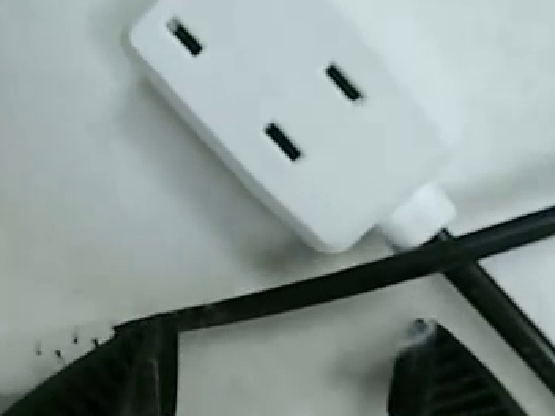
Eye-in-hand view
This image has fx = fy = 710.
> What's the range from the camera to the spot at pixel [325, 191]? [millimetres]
112 millimetres.
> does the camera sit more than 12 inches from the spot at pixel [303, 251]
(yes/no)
no
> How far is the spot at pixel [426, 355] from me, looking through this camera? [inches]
Somewhere near 4.6 inches.
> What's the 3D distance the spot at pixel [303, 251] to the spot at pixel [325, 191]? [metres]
roughly 0.018 metres
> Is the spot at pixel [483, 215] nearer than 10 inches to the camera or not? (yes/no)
yes
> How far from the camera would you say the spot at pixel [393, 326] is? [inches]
Approximately 4.9 inches.
